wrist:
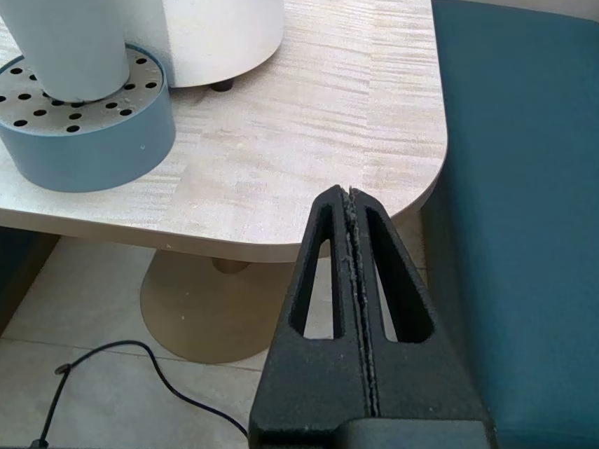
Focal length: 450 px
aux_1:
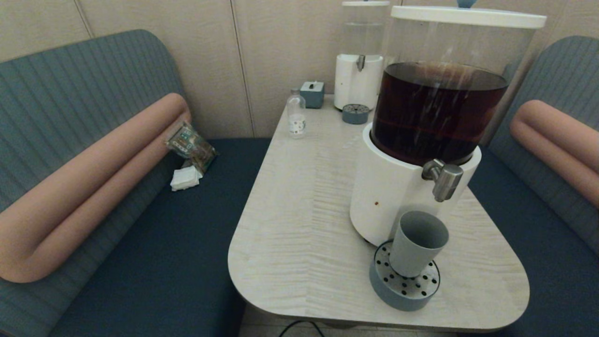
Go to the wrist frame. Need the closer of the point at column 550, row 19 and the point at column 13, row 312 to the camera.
the point at column 13, row 312
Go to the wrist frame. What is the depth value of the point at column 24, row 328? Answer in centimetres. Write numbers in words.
one hundred two centimetres
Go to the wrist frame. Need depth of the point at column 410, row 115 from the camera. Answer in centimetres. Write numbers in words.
thirty-nine centimetres
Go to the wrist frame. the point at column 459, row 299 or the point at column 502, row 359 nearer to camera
the point at column 502, row 359
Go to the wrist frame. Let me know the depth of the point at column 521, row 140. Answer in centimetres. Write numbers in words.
eighty-six centimetres
